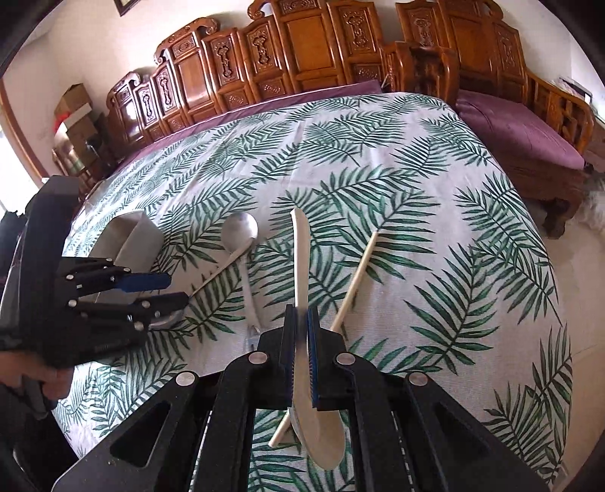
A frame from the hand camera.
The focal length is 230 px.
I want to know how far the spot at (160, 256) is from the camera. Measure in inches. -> Roughly 10.7 inches.
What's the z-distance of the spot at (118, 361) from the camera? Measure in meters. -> 0.187 meters, roughly.
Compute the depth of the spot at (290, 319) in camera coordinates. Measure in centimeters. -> The spot at (290, 319) sits about 10.8 centimeters away.
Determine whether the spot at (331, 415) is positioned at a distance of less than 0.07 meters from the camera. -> No.
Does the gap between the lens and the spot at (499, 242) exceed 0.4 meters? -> No.
